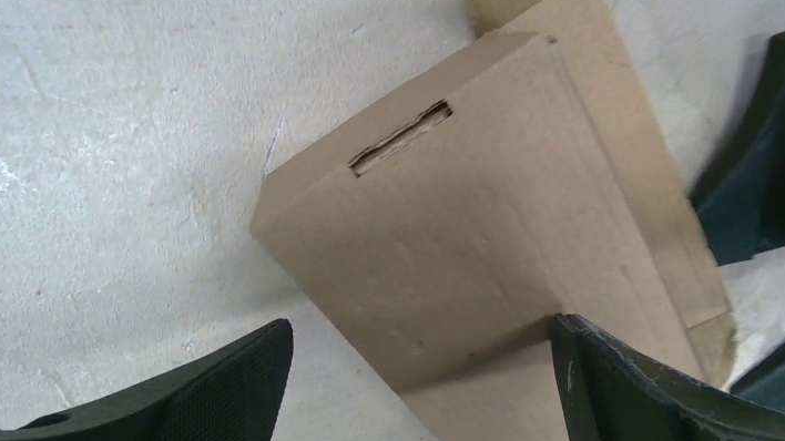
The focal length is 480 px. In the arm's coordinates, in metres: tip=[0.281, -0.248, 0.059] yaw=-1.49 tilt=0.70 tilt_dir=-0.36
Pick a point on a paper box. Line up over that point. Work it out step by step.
Paper box: at (476, 229)
Going straight down, the gripper lands at: (428, 322)
Error right in the image ~ 0.007 m
Error up in the image ~ 0.033 m
Image right, in the arm's axes = (cos(yaw), sin(yaw)) = (cos(-1.49), sin(-1.49)) = (0.081, -0.997)
Image up, in the arm's axes = (-sin(yaw), cos(yaw)) = (0.997, 0.081)
Move = error right * image right + error up * image up = 0.007 * (0.081, -0.997) + 0.033 * (0.997, 0.081) = (0.033, -0.004) m
Target = tip + move = (0.281, -0.248) + (0.033, -0.004) = (0.314, -0.252) m
Length of the move = sqrt(0.033**2 + (-0.004)**2) = 0.033 m
Already lined up (within 0.02 m)? 0.033 >= 0.02, so no
